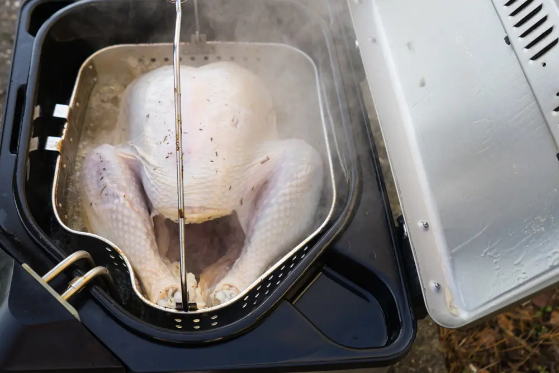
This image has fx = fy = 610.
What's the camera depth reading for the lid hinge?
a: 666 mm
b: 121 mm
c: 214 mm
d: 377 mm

a

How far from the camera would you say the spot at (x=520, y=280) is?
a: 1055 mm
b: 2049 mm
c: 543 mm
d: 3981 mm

c

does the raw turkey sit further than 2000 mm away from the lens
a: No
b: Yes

a

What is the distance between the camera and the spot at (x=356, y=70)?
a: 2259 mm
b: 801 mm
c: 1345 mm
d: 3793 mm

b

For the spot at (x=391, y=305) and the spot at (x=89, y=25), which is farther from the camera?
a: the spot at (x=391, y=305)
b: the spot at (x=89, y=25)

b

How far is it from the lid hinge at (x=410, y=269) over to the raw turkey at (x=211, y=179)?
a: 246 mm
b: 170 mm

a

